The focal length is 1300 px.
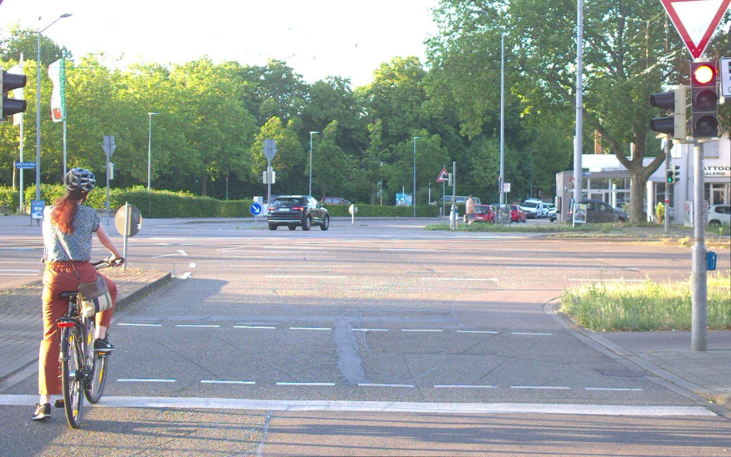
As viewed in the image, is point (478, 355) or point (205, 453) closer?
point (205, 453)

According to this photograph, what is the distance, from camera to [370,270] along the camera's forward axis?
87.7 ft

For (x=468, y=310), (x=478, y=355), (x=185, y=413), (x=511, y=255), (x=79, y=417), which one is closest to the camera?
(x=79, y=417)

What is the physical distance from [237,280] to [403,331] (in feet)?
28.1

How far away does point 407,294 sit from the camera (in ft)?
71.1

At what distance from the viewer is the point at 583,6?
67.6m

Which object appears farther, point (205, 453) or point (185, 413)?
point (185, 413)

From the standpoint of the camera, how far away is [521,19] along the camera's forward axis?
65.1 meters

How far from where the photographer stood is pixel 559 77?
69.7m

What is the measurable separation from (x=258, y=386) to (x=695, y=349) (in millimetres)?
5706

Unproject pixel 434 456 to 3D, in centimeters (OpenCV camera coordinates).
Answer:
(46, 148, 835)

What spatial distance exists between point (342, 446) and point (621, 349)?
7056mm

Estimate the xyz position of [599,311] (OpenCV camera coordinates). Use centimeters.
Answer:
(311, 114, 1714)

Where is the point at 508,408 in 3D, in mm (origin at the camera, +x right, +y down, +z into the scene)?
(1136, 1431, 10184)

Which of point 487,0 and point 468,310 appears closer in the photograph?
point 468,310

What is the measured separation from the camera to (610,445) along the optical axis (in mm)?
8752

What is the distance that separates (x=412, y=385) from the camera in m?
11.6

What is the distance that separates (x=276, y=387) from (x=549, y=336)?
550 centimetres

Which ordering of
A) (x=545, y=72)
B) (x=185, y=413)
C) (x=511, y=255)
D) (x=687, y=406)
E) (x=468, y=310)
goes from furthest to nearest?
1. (x=545, y=72)
2. (x=511, y=255)
3. (x=468, y=310)
4. (x=687, y=406)
5. (x=185, y=413)

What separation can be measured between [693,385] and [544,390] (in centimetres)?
159

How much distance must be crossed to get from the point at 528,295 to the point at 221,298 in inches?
217

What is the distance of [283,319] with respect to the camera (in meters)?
16.9

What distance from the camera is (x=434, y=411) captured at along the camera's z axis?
33.2 feet
